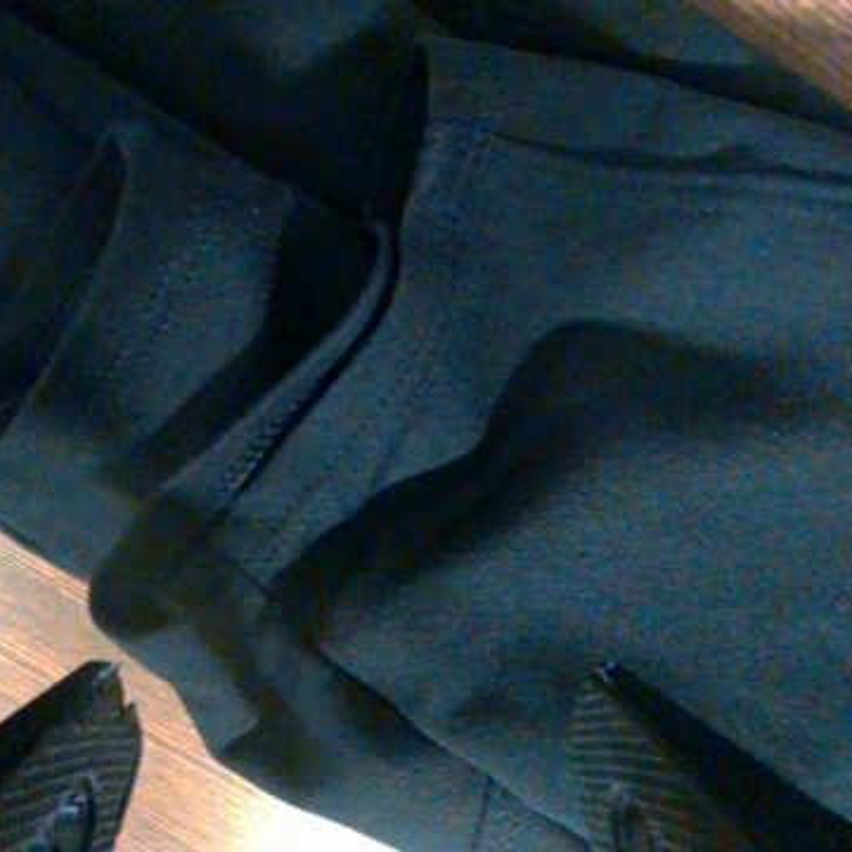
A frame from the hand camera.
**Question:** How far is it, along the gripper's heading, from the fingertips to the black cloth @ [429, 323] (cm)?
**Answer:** approx. 5.0 centimeters

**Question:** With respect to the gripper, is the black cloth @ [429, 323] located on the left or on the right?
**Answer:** right

